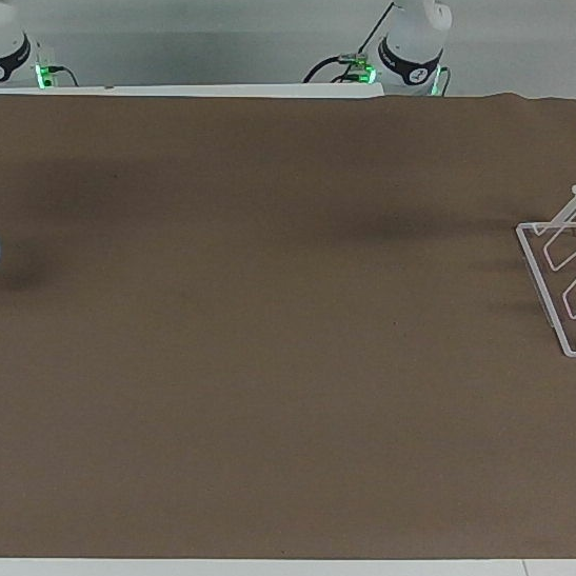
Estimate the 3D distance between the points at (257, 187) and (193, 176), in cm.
11.4
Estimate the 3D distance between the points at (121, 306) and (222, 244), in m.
0.19
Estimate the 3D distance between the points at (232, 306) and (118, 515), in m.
0.33
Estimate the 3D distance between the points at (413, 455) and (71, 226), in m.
0.61
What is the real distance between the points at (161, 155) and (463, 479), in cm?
68.8
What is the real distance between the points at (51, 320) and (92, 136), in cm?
37.3
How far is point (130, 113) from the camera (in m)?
1.22
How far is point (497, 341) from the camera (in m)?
0.95
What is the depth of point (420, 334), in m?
0.96
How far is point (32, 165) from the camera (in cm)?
113.7
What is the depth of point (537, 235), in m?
1.06
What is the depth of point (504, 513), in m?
0.81
